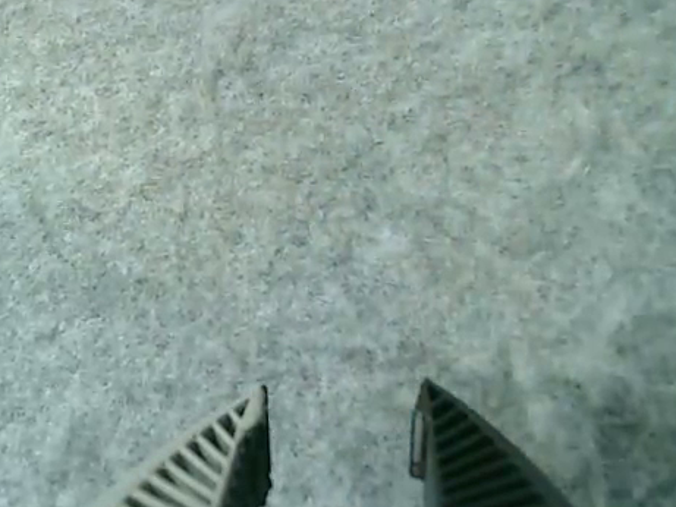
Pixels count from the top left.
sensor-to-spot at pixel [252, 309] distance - 18.0 cm.
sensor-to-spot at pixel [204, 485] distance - 9.8 cm.
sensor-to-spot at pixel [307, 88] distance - 20.2 cm.
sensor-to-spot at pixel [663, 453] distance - 14.0 cm.
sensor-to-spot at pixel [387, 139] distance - 18.7 cm.
